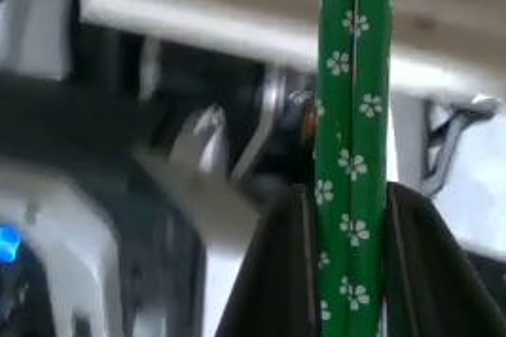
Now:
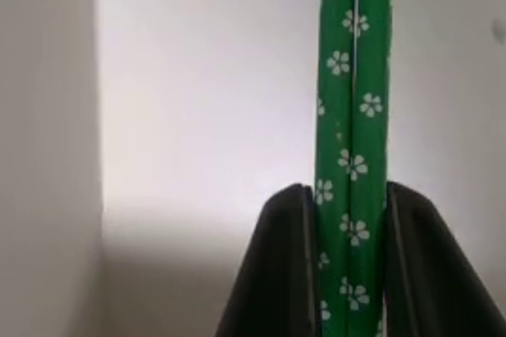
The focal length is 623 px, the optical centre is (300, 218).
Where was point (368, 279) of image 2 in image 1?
moved
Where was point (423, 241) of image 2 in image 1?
on the gripper
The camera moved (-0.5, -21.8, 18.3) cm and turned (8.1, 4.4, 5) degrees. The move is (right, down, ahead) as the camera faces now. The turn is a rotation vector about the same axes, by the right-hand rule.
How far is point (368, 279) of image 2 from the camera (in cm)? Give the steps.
Same point in image 1: it moved, so can't triangulate
Estimated depth: about 11.6 cm
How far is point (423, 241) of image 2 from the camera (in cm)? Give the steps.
Same point in image 1: it moves with the camera, so can't triangulate
Estimated depth: about 10.9 cm
